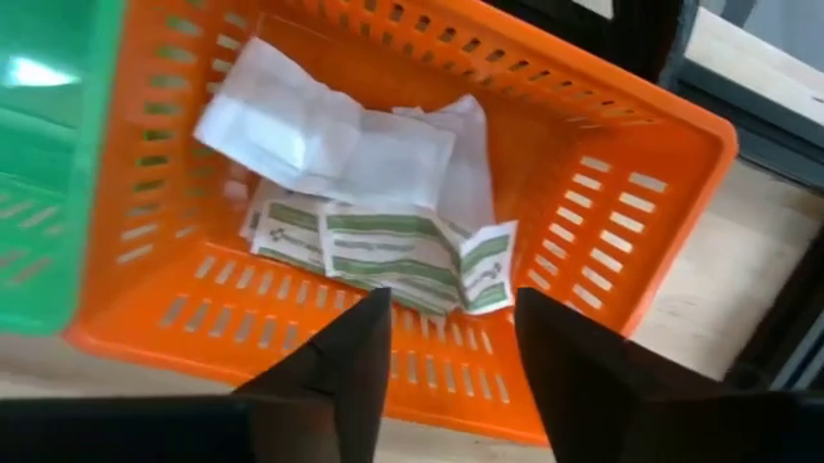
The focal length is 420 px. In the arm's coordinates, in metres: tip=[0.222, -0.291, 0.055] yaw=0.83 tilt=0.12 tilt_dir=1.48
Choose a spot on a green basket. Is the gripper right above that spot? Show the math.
Green basket: pixel (58, 32)
Where the gripper would land: (435, 242)
Gap right in the image ≈ -0.120 m
Gap up in the image ≈ 0.070 m
Image right, in the arm's axes = (cos(yaw), sin(yaw)) = (cos(0.83), sin(0.83)) = (0.675, 0.738)
Image up, in the arm's axes = (-sin(yaw), cos(yaw)) = (-0.738, 0.675)
Move = gap right × image right + gap up × image up = -0.120 × (0.675, 0.738) + 0.070 × (-0.738, 0.675) = (-0.133, -0.041) m
New position = tip + move = (0.222, -0.291) + (-0.133, -0.041) = (0.089, -0.332) m
Length of the move = √((-0.133)² + (-0.041)²) = 0.139 m
Lined up (within 0.02 m)? 0.139 ≥ 0.02, so no
